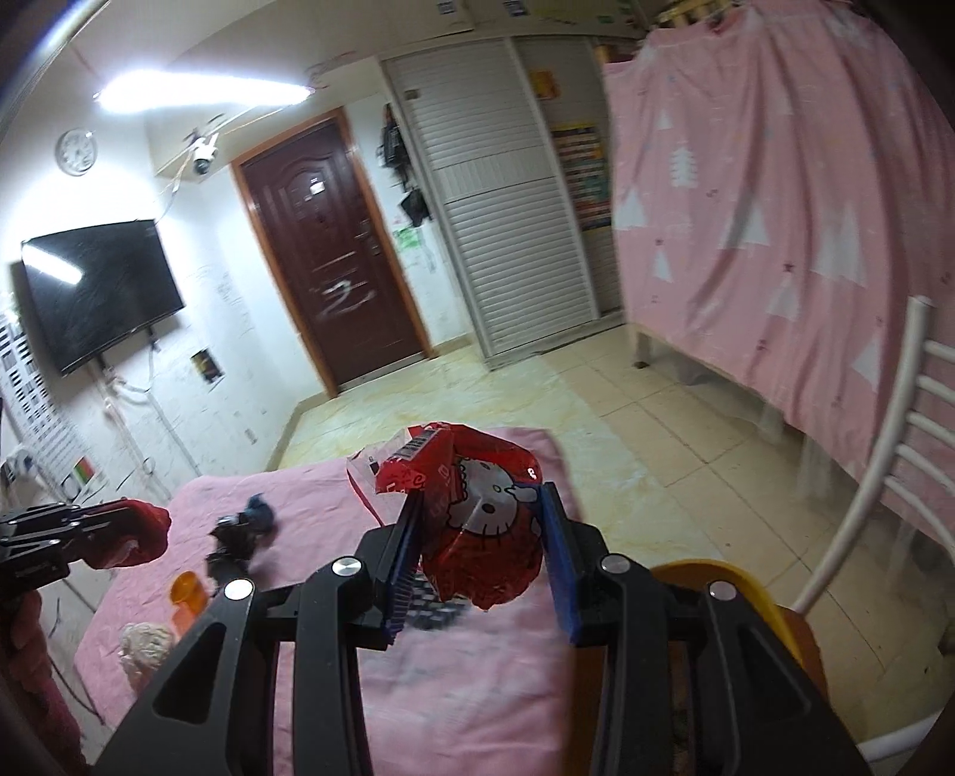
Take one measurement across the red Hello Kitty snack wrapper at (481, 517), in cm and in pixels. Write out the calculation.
Real size ≈ 6.3 cm
Opposite edges: (427, 424), (524, 591)
Size in pixels = √((524 - 427)² + (591 - 424)²) = 193 px
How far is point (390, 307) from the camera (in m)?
2.544
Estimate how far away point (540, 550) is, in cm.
10.7
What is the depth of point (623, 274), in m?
1.532
